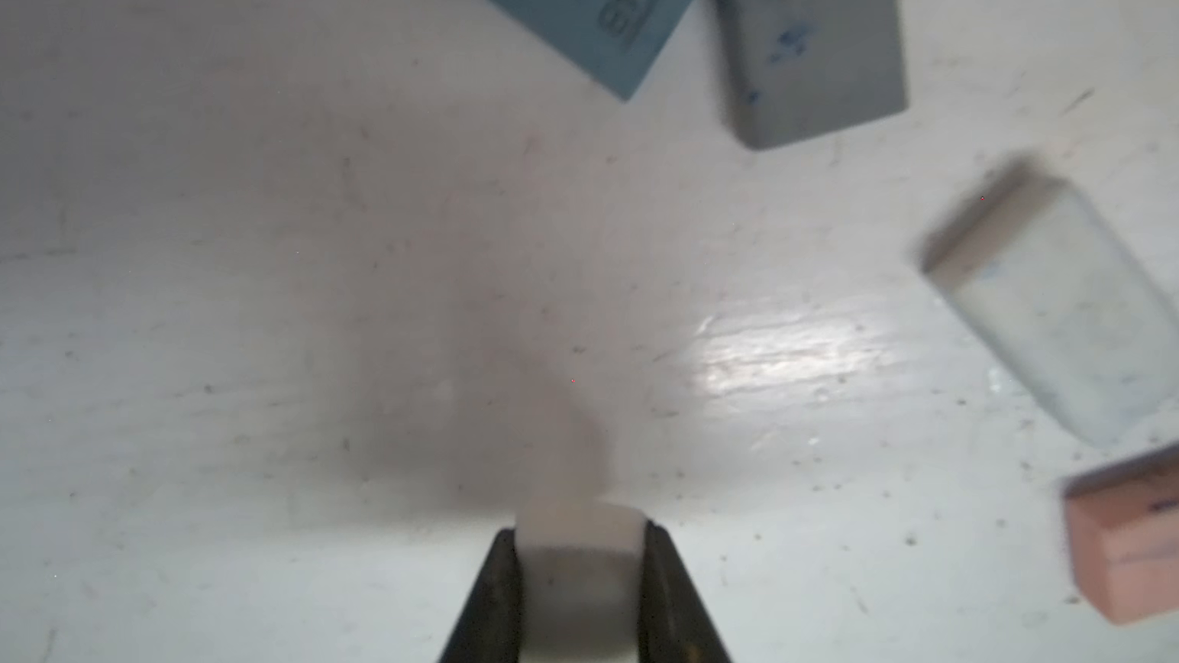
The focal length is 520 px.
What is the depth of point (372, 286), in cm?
9.7
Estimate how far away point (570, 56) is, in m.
0.078
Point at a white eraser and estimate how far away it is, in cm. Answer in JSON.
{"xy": [1041, 278], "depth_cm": 8.7}
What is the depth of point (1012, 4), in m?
0.084
